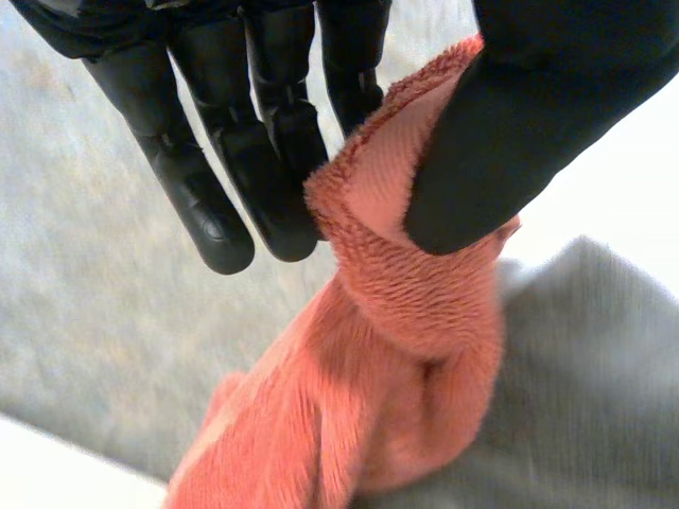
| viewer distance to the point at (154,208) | 475 millimetres |
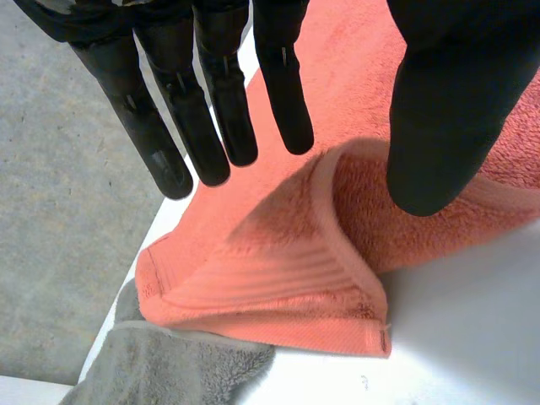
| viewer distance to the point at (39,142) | 550 millimetres |
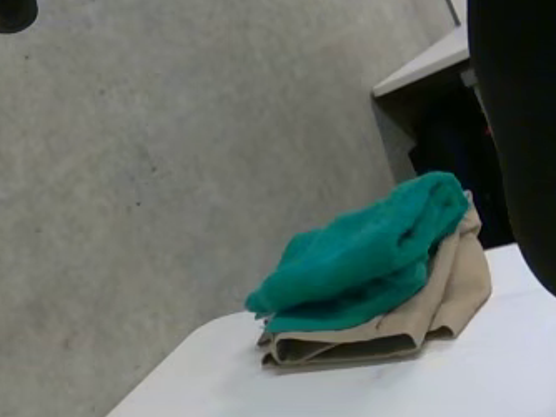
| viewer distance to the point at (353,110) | 1685 millimetres |
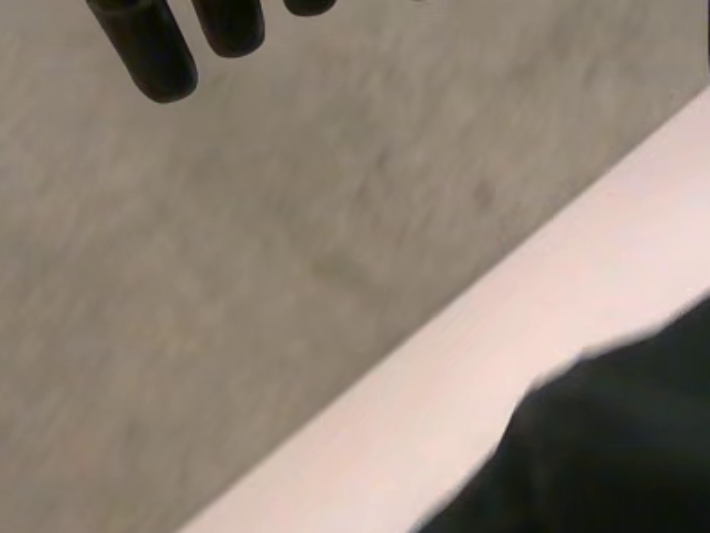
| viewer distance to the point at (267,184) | 697 millimetres |
